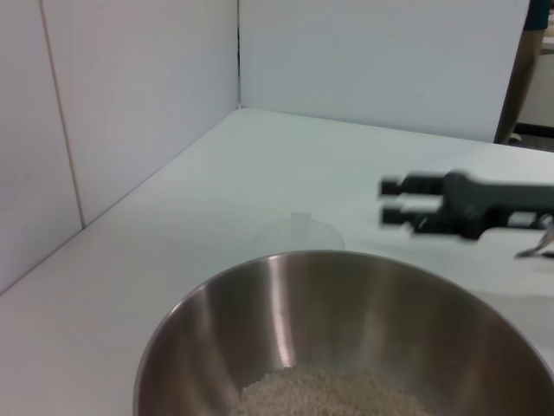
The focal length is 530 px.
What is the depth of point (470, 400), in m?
0.34
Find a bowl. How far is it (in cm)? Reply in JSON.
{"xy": [347, 321], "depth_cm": 39.1}
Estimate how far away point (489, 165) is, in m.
0.69
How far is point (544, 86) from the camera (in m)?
1.92
